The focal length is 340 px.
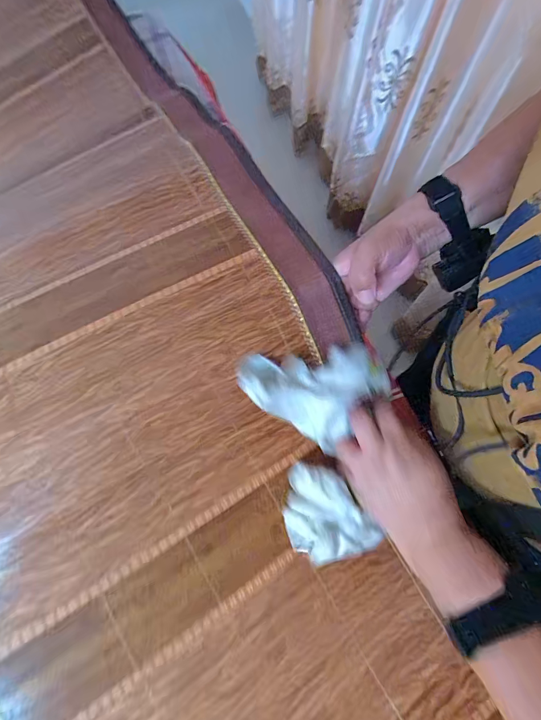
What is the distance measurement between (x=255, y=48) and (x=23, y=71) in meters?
0.996

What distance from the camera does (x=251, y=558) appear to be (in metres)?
0.313

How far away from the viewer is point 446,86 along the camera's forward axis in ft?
2.420

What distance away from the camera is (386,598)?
0.336 metres

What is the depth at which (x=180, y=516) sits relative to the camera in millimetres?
309

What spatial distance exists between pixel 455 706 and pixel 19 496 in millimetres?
424

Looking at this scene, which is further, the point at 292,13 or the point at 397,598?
the point at 292,13

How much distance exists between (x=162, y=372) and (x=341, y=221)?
1.161 metres

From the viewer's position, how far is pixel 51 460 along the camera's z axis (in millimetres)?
284

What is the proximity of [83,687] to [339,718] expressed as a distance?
0.219 meters

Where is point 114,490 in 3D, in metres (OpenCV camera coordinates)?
(-0.134, 0.113, 0.294)

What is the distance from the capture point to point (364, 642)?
32.4cm

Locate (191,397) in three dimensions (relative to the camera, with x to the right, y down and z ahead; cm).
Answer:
(-7.2, 3.4, 31.1)

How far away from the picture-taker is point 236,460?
1.081ft

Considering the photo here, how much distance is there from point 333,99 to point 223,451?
49.78 inches

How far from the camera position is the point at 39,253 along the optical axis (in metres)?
0.367

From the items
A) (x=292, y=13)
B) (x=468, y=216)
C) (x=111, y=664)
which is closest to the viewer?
(x=111, y=664)

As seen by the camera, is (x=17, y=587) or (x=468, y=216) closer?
(x=17, y=587)

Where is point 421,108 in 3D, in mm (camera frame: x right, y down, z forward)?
(346, -576, 781)

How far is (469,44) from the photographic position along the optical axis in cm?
66.6

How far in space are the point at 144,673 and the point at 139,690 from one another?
0.037 ft

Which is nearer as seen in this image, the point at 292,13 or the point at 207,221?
the point at 207,221

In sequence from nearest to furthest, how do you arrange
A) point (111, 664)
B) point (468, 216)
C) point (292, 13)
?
1. point (111, 664)
2. point (468, 216)
3. point (292, 13)
